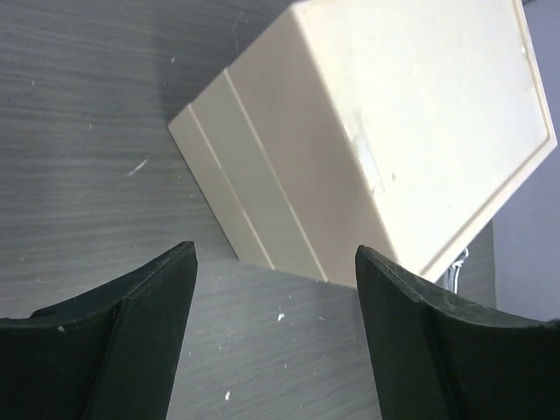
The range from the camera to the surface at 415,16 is 0.203 meters.
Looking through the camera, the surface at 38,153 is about 0.302 meters away.
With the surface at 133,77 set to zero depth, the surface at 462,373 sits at -0.280 meters.
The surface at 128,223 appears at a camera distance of 0.338 meters.
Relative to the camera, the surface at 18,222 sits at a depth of 0.292 meters.
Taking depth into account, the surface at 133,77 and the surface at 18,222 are 0.172 meters apart.
